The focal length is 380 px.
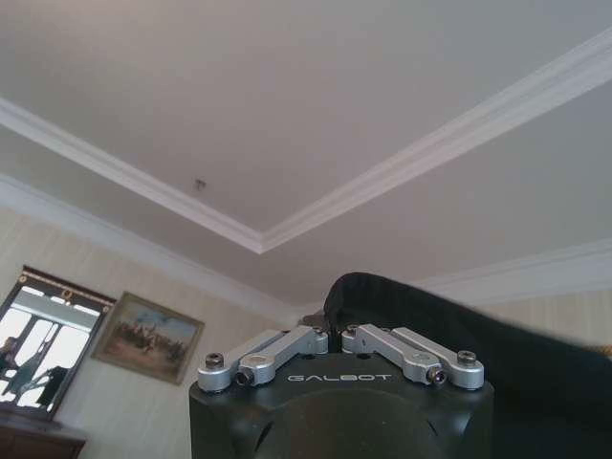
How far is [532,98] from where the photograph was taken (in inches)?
55.47

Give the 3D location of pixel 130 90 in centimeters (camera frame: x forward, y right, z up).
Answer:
(192.6, -90.9, 73.9)

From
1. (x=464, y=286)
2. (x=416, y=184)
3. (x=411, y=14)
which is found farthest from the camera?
(x=464, y=286)

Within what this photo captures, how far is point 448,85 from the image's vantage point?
1.50m

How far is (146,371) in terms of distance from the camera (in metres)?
3.22

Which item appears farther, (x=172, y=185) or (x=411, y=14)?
(x=172, y=185)

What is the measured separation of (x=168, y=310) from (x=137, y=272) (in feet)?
1.47

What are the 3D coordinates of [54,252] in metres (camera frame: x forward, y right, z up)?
(3.070, -2.078, -0.154)

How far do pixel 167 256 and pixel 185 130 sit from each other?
5.839ft

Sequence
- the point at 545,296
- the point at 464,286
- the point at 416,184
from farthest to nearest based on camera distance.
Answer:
the point at 464,286 > the point at 545,296 > the point at 416,184

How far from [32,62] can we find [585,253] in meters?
3.03

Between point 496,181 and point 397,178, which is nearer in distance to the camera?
point 496,181

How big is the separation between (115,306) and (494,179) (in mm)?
3035

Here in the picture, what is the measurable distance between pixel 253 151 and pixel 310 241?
81.2 cm

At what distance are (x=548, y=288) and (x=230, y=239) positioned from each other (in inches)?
83.61

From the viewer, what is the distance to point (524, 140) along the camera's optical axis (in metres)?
1.48

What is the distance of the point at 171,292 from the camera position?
351.3 centimetres

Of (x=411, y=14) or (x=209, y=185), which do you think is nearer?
(x=411, y=14)

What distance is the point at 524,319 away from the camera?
2.06m

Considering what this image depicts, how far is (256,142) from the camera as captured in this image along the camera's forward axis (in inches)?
80.64

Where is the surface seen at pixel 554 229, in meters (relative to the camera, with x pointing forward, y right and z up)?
(1.901, 1.252, 0.026)

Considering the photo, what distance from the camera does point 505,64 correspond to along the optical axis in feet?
4.50

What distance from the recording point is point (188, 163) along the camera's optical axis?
239.5 cm
